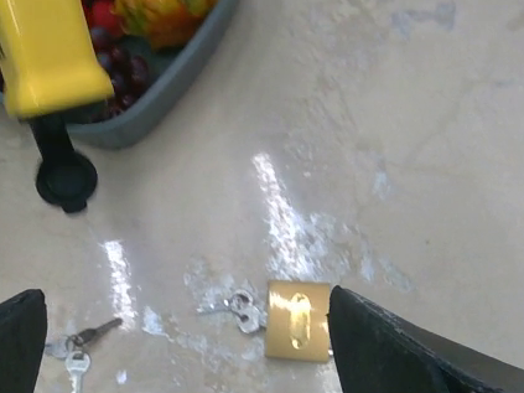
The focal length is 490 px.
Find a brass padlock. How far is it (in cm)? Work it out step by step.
Pixel: (299, 321)
Opposite edges: (296, 360), (301, 282)
Apparent size = sqrt((301 - 296)^2 + (360 - 282)^2) = 78 px
Real size ≈ 5.6 cm
Distance = focal length * real size / apparent size = 490 * 5.6 / 78 = 35.2 cm
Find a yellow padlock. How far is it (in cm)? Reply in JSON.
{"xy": [46, 40], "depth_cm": 13.0}
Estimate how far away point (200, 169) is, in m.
0.420
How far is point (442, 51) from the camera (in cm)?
41.5
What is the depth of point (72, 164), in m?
0.168
